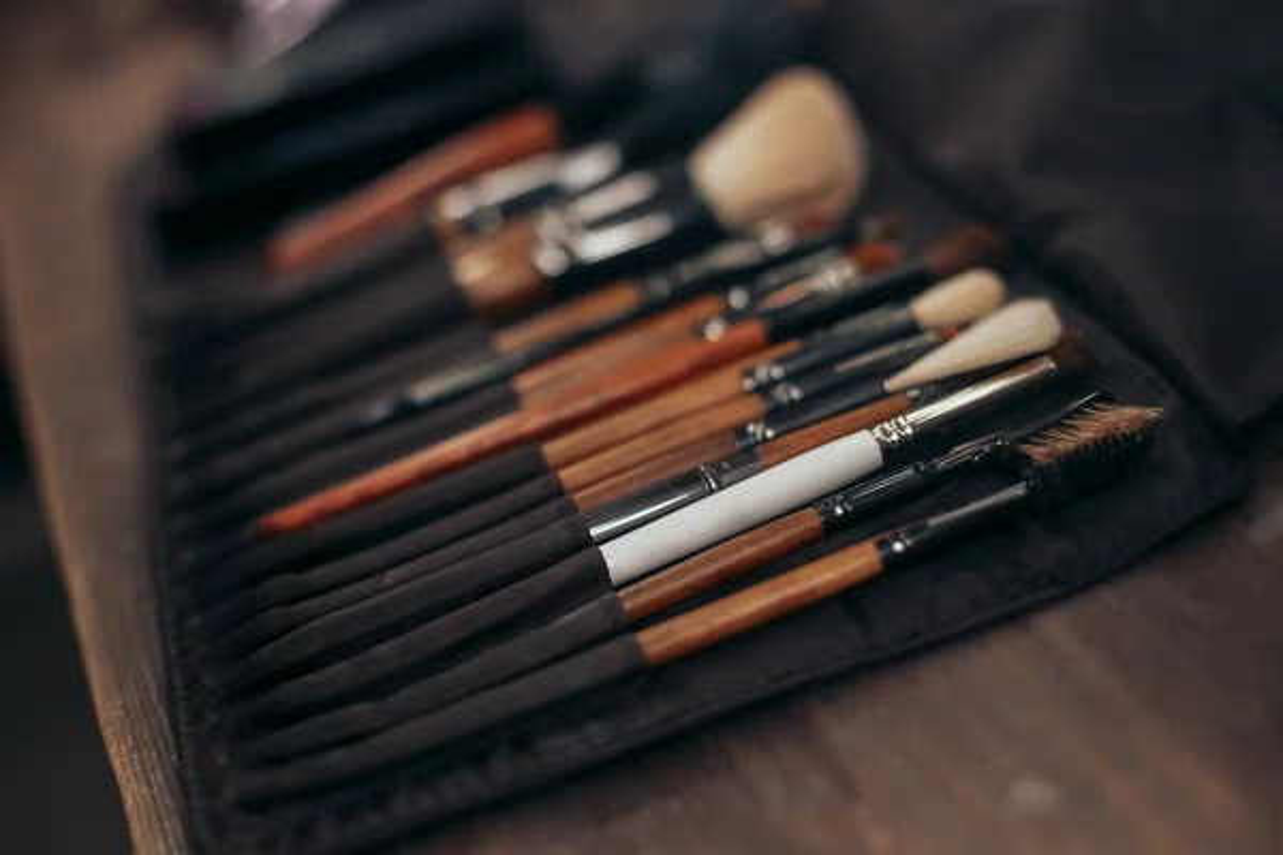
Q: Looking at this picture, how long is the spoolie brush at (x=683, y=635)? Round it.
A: The overall length of the spoolie brush at (x=683, y=635) works out to 16 centimeters.
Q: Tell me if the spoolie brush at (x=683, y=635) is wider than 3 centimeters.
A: No
